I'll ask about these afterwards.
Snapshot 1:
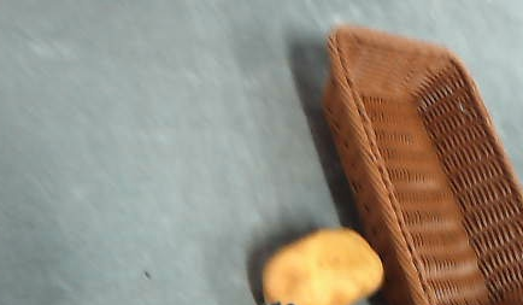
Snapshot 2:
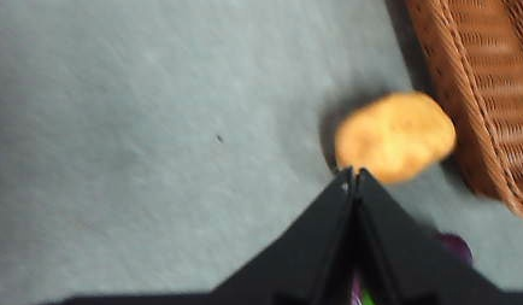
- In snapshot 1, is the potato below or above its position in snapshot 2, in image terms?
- below
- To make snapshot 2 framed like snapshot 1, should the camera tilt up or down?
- up
